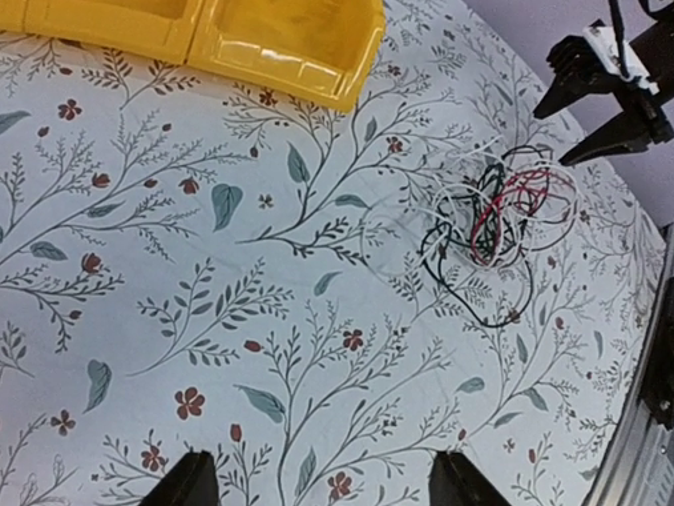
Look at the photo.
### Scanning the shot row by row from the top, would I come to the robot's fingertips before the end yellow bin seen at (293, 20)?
No.

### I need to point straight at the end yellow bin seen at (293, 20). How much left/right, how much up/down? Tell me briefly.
2.8 cm left and 10.7 cm up.

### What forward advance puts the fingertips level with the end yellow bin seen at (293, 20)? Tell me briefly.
Still 35.3 cm.

